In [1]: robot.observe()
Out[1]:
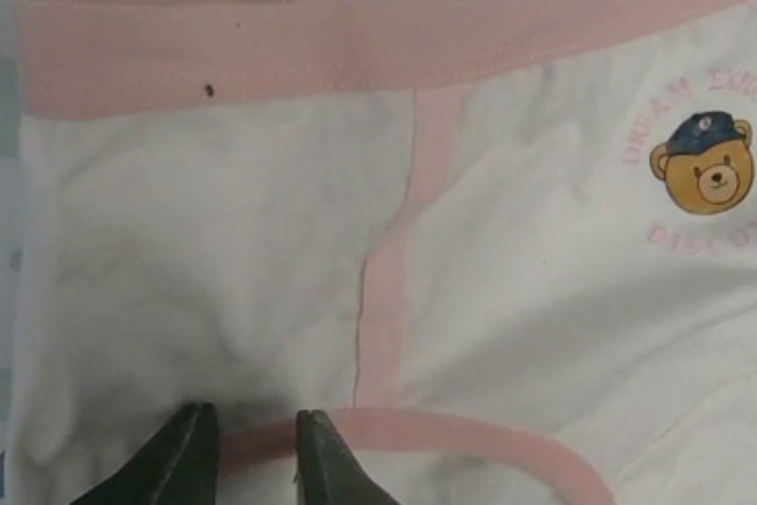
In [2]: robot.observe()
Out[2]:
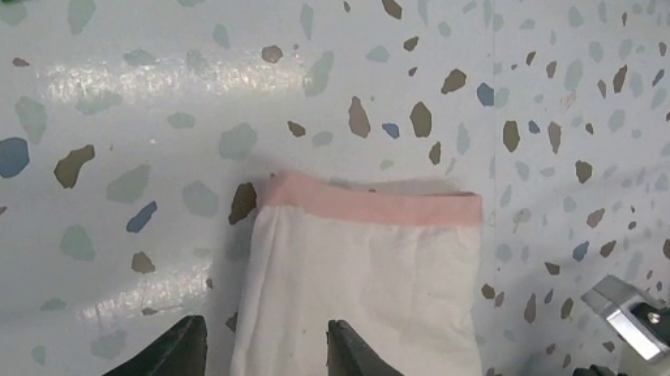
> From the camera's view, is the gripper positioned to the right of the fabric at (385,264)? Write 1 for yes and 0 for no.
0
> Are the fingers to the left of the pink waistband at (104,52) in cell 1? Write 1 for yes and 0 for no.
0
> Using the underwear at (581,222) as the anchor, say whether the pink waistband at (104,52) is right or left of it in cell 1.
left
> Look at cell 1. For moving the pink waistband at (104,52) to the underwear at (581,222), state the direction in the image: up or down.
down
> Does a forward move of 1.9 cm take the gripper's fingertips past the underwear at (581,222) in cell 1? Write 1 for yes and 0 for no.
0
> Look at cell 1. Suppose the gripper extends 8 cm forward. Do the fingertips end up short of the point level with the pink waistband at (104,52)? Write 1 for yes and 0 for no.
0
